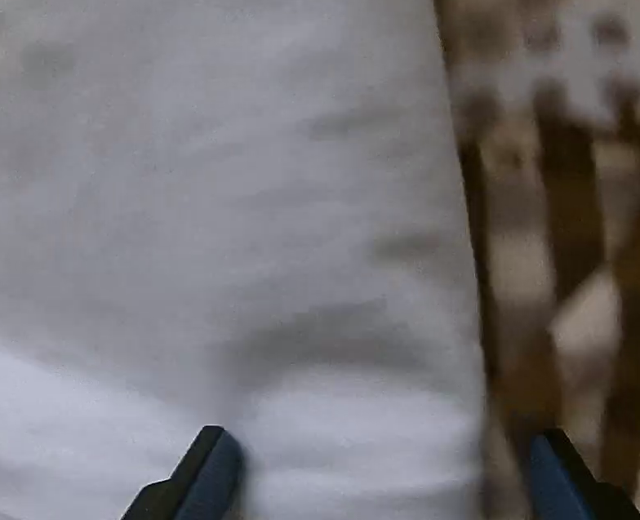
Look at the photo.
Query: What distance separates pixel (72, 228) from the camera? [centimeters]
Result: Approximately 12.6 cm.
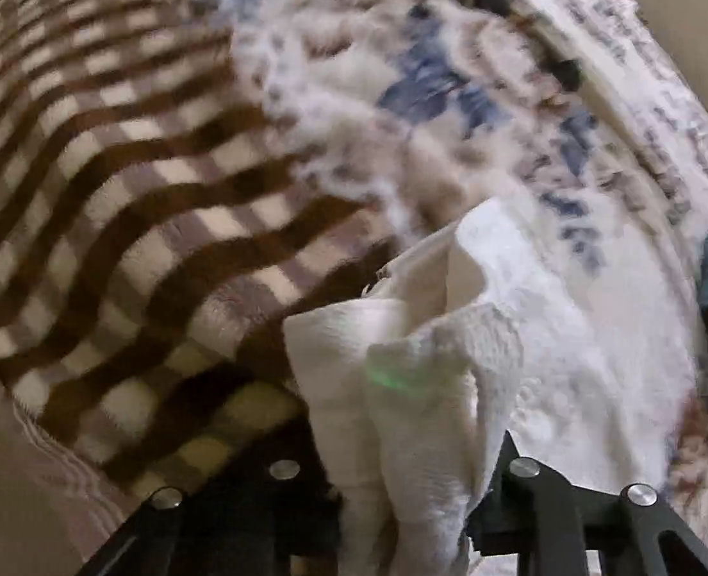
Query: What distance separates pixel (213, 158) from the camera? [centimeters]
Result: Approximately 14.5 cm.
